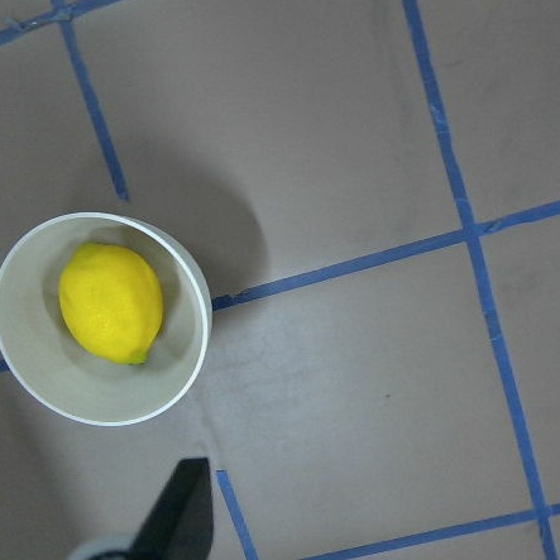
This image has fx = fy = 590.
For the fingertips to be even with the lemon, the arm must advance 24 centimetres.
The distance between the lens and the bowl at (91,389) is 43 centimetres.
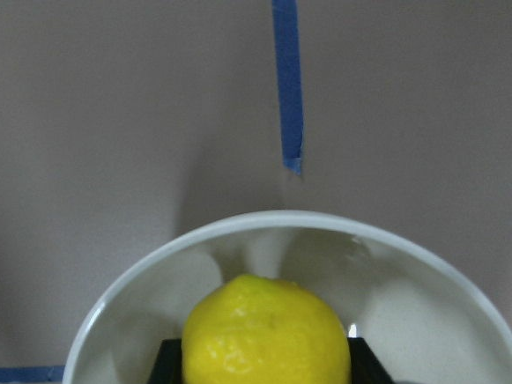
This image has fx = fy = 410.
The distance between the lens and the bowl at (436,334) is 16 centimetres.
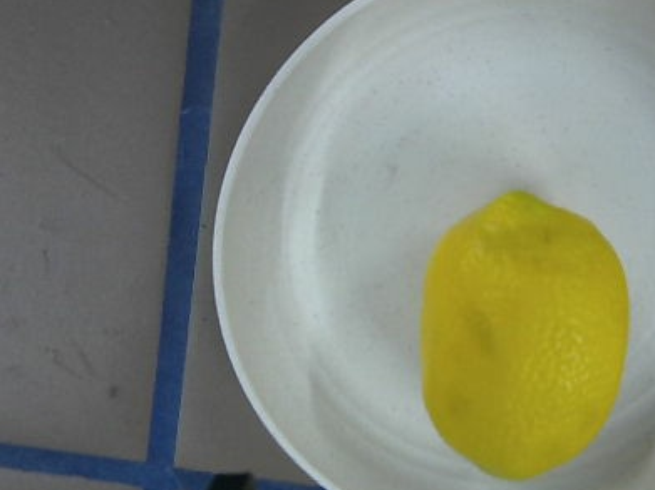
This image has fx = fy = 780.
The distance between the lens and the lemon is 21 centimetres.
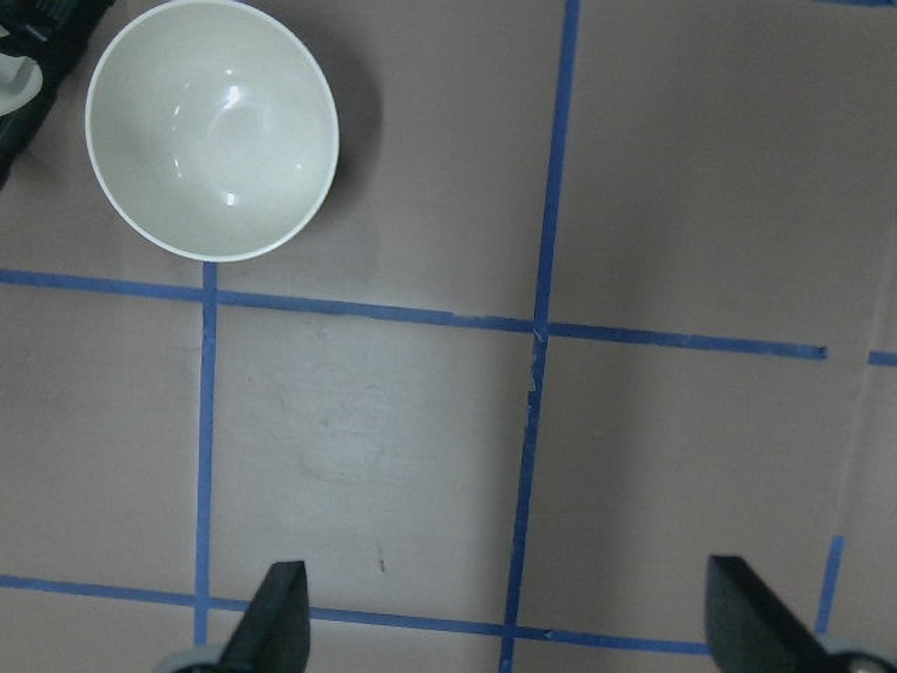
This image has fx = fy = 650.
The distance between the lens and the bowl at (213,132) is 45 centimetres.
